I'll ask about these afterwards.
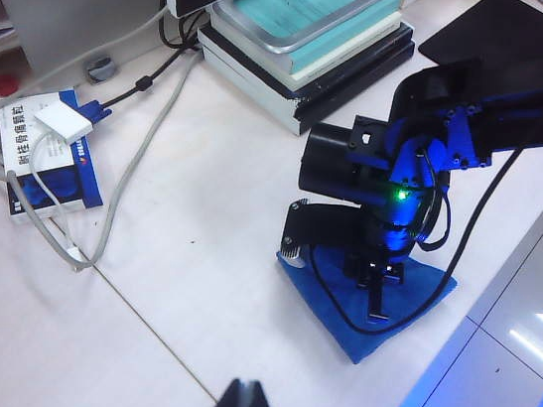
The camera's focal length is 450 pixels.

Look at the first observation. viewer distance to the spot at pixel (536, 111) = 278 mm
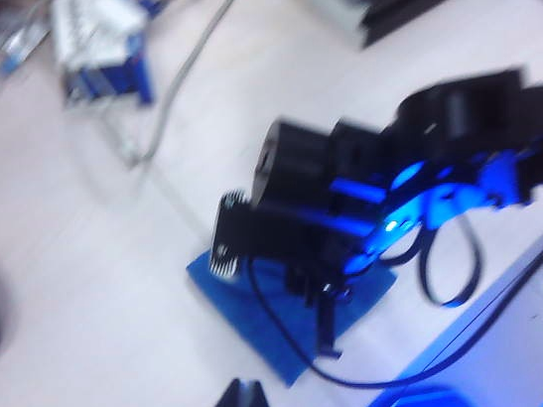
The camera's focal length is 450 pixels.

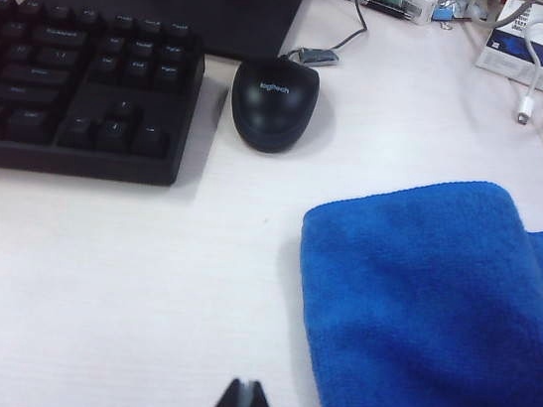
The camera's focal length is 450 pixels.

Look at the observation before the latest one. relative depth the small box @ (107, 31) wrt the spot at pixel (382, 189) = 307 mm
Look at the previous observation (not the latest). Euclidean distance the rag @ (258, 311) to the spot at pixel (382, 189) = 228 mm
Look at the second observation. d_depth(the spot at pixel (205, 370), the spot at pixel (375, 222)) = 159 mm
